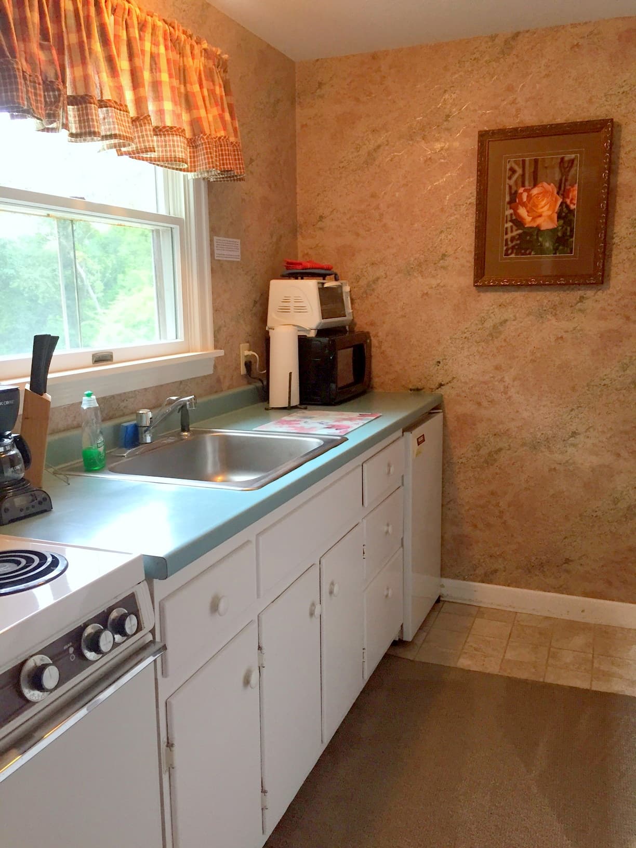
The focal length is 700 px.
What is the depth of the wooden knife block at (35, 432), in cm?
152.4
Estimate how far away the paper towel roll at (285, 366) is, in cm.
265.6
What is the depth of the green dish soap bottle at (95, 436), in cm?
175.4
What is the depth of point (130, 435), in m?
1.983
